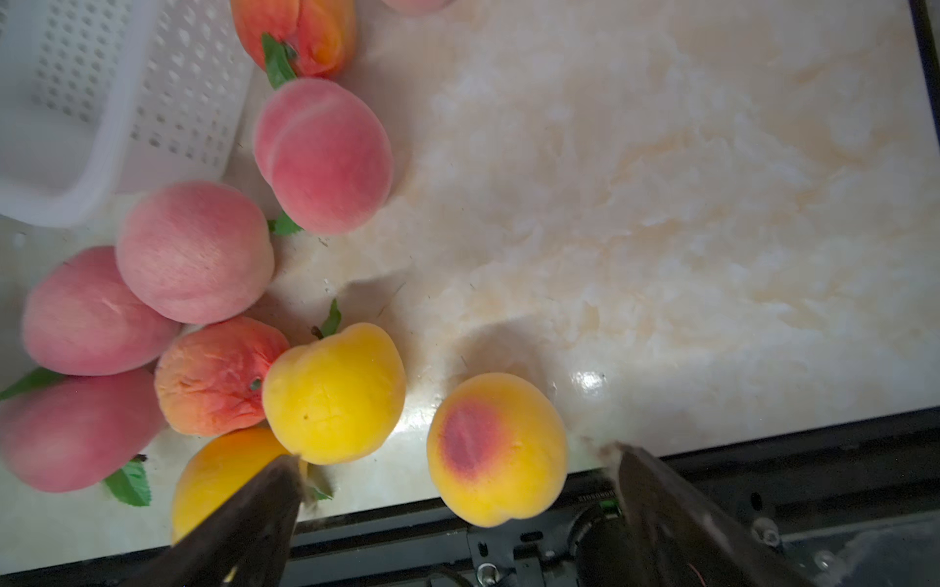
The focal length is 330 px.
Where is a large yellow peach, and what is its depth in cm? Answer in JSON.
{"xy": [497, 443], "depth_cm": 17.1}
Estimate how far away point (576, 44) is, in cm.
22.8
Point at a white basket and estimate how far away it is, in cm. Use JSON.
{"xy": [125, 76], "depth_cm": 14.8}
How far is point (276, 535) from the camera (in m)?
0.085
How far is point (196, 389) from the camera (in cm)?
18.9
